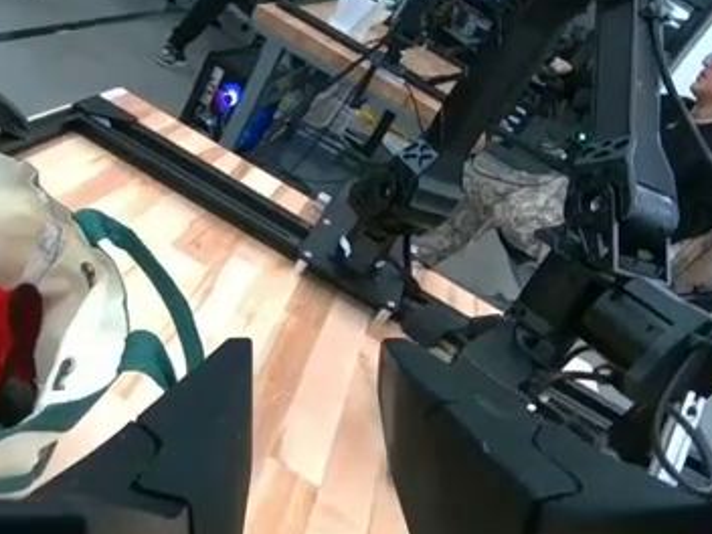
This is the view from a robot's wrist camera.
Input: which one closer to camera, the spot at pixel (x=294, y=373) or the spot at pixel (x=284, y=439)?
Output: spot at pixel (x=284, y=439)
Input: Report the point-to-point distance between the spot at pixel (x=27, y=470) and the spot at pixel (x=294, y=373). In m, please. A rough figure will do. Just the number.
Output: 0.40
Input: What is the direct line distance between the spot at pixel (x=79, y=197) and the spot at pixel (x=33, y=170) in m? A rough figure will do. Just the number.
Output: 0.36
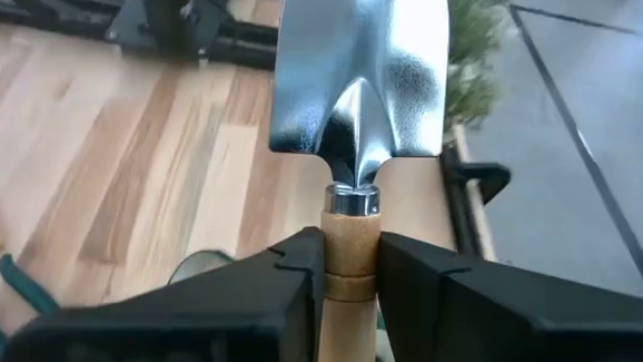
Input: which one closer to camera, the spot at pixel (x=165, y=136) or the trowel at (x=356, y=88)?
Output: trowel at (x=356, y=88)
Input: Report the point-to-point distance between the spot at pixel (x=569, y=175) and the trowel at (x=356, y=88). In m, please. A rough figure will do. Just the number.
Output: 2.07
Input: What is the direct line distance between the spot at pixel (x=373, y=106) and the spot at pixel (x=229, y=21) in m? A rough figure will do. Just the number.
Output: 0.47
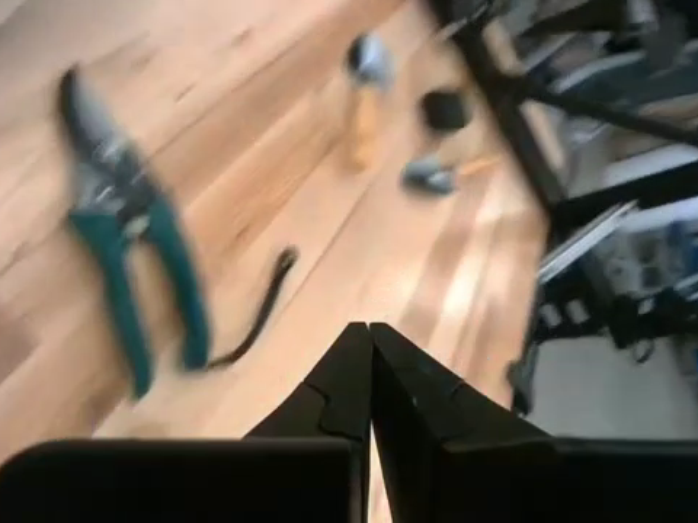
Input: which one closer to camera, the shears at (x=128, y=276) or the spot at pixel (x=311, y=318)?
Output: shears at (x=128, y=276)
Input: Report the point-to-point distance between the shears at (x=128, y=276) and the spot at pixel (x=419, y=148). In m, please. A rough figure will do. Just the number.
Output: 0.38
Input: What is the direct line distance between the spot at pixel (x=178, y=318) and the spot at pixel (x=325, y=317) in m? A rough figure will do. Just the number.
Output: 0.13
